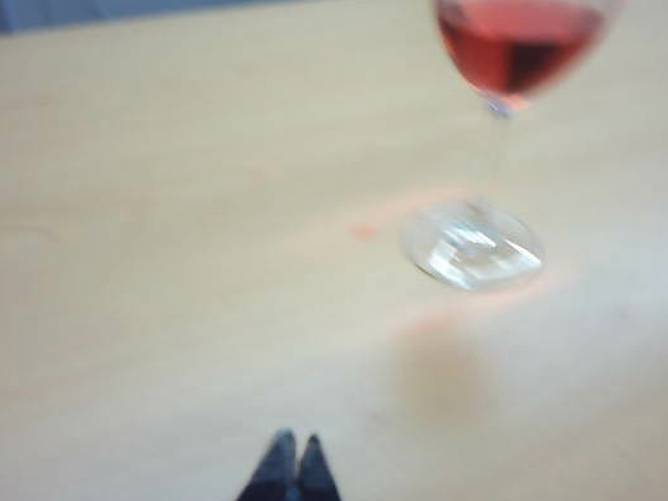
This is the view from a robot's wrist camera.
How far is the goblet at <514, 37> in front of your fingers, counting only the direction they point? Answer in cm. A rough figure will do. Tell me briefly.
Approx. 15 cm.
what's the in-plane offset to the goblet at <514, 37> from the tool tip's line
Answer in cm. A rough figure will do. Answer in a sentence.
Translate 6 cm right and 4 cm up.
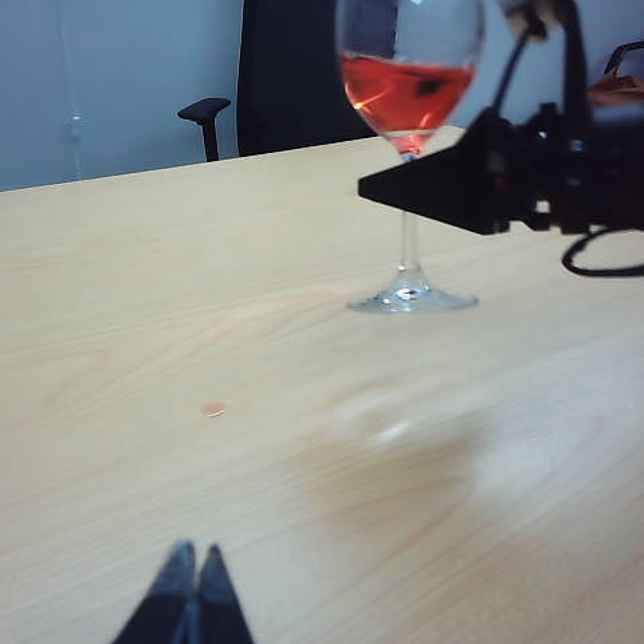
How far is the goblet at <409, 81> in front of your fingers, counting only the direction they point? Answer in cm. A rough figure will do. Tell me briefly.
Approx. 26 cm.
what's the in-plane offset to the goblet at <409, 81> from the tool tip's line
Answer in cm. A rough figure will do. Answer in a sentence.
Translate 8 cm right and 4 cm up.
